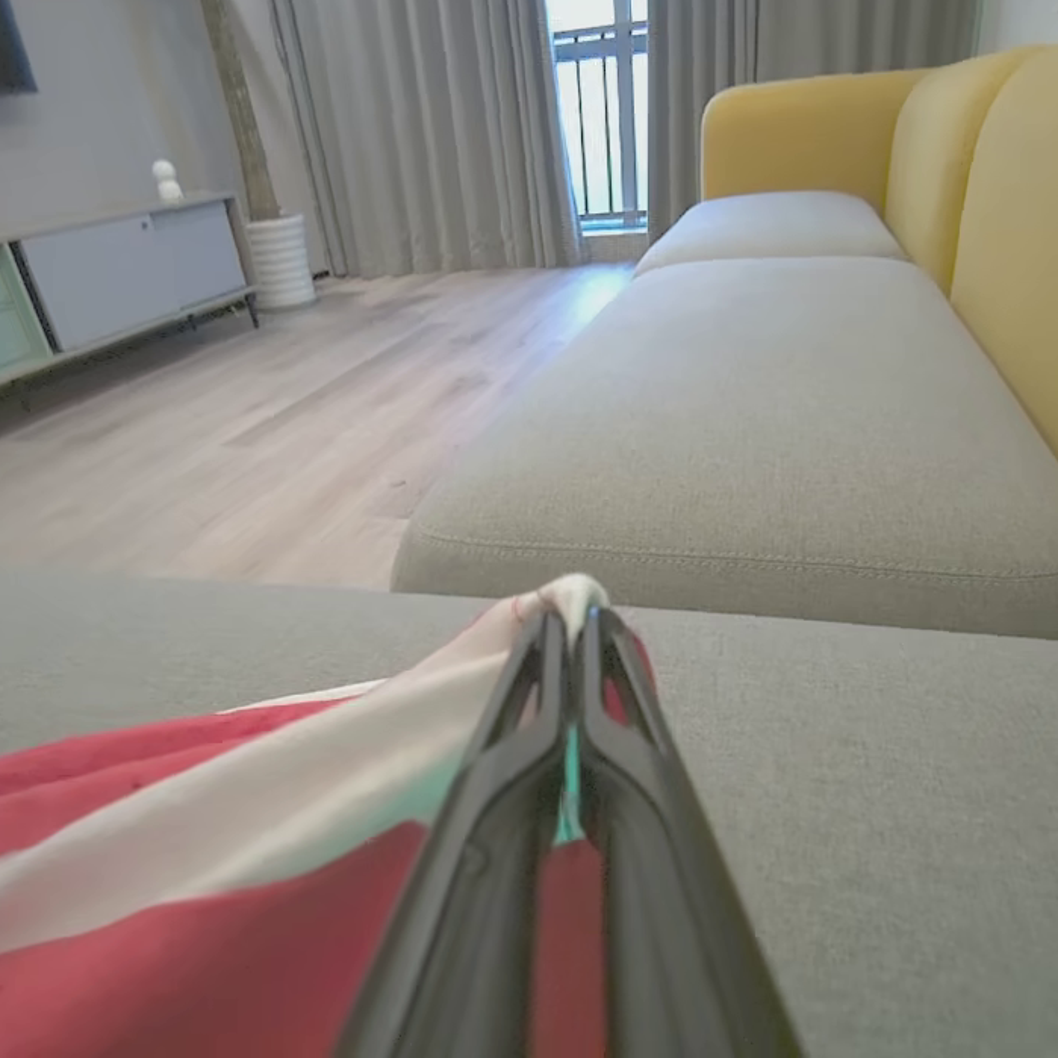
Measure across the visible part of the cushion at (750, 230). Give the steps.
Physical size ~ 50.4 cm
Opposite edges: (664, 236), (881, 222)
Size in the image = sqrt((881 - 664)**2 + (236 - 222)**2) = 217 px
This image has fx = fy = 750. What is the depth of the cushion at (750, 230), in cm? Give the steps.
Distance from the camera = focal length * physical size / size in the image = 750 * 50.4 / 217 = 174.2 cm
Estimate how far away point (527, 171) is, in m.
3.484
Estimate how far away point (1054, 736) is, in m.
0.311
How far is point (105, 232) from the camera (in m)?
2.287
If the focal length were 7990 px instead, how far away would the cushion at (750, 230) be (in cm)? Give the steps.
Distance from the camera = focal length * physical size / size in the image = 7990 * 50.4 / 217 = 1855.7 cm
